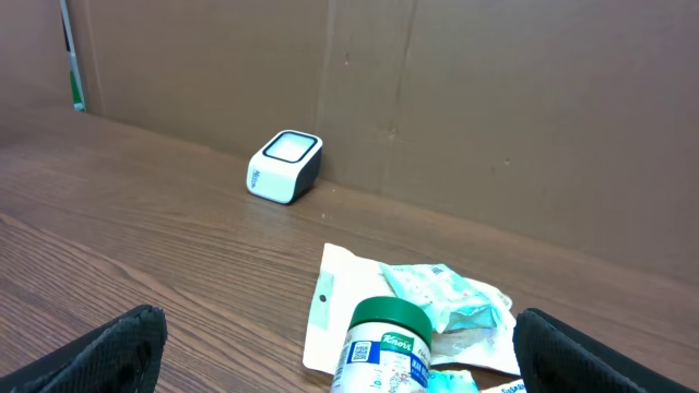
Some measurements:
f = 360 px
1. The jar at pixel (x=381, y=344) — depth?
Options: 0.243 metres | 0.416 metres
0.243 metres
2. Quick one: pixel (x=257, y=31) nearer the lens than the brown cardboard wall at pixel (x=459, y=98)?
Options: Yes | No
No
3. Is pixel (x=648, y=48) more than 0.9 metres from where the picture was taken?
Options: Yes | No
No
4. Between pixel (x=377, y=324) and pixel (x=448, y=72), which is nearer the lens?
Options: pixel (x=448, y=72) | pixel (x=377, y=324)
pixel (x=377, y=324)
